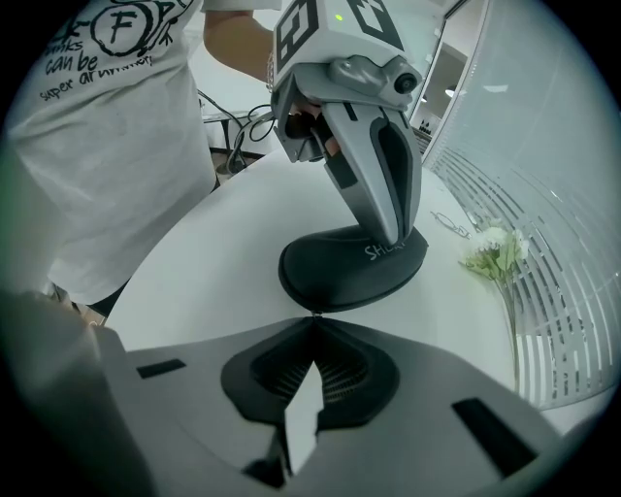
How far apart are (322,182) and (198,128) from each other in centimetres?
26.0

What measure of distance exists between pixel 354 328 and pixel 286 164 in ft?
0.970

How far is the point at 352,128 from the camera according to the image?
0.068 metres

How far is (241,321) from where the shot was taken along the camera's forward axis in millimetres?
110

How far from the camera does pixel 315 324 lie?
9.7 cm

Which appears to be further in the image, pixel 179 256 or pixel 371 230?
pixel 179 256

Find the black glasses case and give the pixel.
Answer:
(340, 272)

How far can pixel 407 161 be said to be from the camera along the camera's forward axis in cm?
9.2

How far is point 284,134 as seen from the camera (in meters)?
0.095

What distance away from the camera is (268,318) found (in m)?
0.115

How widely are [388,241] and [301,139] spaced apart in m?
0.105

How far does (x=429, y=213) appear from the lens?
0.880 feet

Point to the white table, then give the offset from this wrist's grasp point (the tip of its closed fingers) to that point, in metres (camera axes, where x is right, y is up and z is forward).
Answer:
(213, 253), offset (-0.099, 0.045, 0.033)

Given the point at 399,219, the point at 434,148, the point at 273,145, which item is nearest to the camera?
the point at 399,219

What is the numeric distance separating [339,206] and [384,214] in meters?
0.140

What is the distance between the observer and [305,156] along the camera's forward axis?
0.128 m

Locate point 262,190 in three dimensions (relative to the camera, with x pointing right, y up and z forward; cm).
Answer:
(-7.7, 8.5, 20.8)

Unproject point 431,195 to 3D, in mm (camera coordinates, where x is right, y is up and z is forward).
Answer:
(330, 142, 331)

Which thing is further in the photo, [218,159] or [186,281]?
[218,159]
